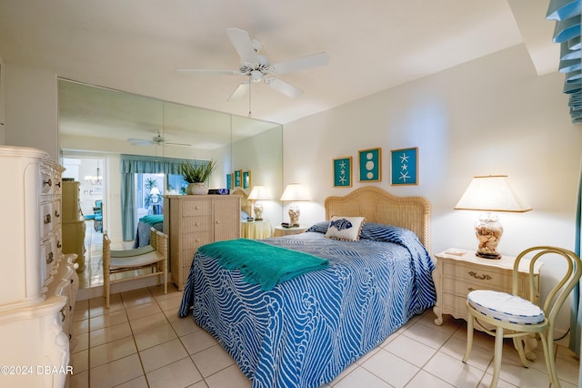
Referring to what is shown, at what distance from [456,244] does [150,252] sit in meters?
3.75

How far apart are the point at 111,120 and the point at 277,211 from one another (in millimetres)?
2949

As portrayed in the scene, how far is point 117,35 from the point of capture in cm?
211

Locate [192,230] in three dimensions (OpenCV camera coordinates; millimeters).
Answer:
(-1337, 499, 3355)

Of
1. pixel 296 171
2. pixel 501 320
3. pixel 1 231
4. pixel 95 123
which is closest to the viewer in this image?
pixel 1 231

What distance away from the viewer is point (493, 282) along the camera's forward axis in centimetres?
209

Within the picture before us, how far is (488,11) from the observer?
1.86m

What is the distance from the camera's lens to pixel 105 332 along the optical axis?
90.7 inches

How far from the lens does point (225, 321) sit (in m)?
2.02

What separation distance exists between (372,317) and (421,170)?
71.5 inches

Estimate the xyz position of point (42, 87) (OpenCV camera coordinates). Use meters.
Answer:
(-2.73, -1.16, 2.72)

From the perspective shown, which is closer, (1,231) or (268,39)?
(1,231)

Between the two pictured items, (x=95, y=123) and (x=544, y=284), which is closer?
(x=544, y=284)

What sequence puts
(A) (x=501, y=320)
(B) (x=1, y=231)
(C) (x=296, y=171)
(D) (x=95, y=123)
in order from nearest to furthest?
(B) (x=1, y=231) < (A) (x=501, y=320) < (D) (x=95, y=123) < (C) (x=296, y=171)

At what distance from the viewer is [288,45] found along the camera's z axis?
89.4 inches

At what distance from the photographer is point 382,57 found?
2492mm

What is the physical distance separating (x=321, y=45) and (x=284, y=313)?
2259mm

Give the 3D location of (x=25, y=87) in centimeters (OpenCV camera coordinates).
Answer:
(-283, -113, 264)

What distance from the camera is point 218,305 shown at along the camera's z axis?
2090 millimetres

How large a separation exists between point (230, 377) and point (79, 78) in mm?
3529

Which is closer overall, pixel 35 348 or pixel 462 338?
pixel 35 348

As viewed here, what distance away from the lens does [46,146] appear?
2732 mm

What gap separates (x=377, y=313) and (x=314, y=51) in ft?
8.03
